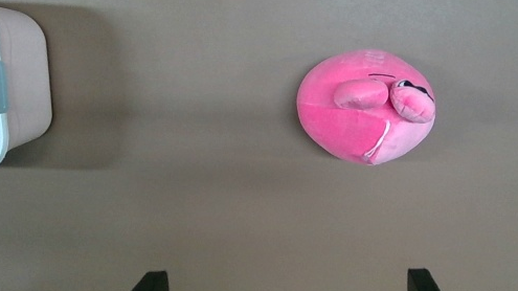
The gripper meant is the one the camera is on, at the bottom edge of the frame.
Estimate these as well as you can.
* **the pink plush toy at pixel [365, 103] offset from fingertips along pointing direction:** 289 mm
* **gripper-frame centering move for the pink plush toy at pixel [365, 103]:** 69 mm to the right and 57 mm up
